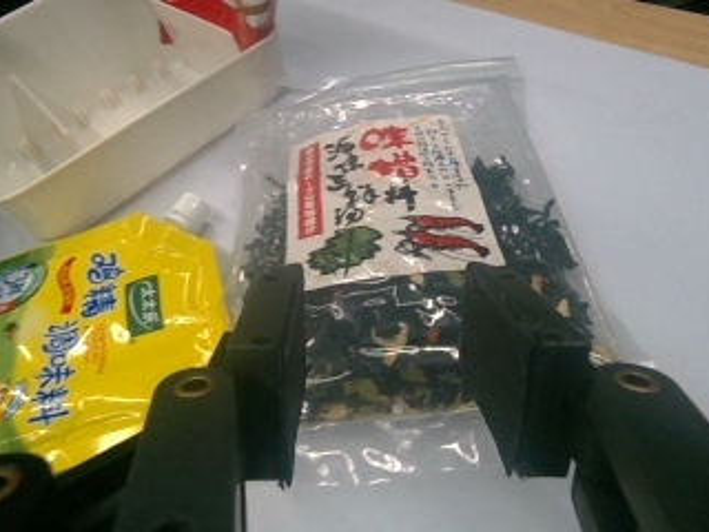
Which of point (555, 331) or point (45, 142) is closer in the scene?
point (555, 331)

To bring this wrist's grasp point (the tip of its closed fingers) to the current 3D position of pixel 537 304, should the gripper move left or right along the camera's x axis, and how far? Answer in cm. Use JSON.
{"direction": "right", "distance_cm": 2.5}

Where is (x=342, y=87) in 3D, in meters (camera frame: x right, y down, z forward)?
(-0.009, -0.124, 0.334)

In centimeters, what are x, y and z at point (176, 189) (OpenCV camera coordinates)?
(-12.2, -5.2, 32.6)

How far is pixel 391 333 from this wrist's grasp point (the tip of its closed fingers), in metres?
0.092

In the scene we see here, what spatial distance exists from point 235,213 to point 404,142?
0.372 ft

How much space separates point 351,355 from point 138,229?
165 mm

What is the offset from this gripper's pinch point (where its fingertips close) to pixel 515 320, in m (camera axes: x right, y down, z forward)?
(0.020, 0.002, -0.035)

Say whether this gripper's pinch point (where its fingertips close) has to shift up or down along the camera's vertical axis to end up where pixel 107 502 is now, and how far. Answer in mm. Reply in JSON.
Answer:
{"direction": "down", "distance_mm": 24}

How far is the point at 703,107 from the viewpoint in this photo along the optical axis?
0.285 metres

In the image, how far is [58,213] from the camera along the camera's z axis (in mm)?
292

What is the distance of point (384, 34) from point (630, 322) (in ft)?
0.981

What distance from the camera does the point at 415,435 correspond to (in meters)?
0.203

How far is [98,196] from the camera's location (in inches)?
11.95

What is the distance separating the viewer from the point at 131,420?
0.220 metres

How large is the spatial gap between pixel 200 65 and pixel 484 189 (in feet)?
0.922

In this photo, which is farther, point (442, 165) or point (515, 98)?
point (515, 98)

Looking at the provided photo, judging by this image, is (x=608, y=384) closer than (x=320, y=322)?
Yes

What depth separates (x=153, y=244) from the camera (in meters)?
0.276

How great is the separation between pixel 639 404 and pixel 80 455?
0.231 m

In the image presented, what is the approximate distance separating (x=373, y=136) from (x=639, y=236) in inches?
5.88

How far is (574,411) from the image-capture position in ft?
0.239

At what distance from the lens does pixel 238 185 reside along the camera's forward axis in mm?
317

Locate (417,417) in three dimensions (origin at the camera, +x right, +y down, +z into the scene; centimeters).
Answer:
(2.7, 6.5, 20.7)

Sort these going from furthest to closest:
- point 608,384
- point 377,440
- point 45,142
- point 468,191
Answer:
point 45,142, point 468,191, point 377,440, point 608,384

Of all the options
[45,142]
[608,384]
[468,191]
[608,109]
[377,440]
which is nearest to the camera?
[608,384]

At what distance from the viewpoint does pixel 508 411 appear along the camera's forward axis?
0.260ft
